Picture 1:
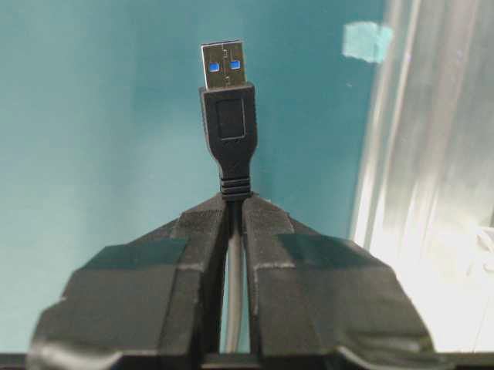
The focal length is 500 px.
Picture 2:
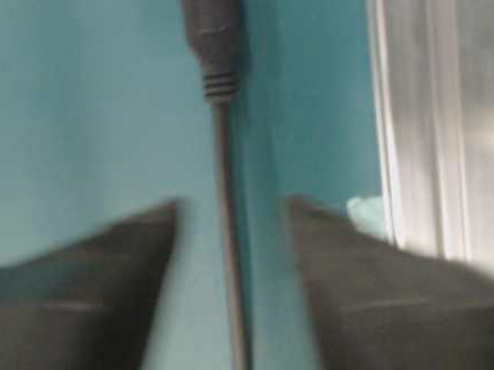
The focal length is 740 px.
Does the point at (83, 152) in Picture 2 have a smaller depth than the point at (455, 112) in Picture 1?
no
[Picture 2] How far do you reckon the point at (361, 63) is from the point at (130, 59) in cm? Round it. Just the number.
7
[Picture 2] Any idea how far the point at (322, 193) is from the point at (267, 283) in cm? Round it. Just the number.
3
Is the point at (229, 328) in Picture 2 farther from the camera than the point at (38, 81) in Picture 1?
yes
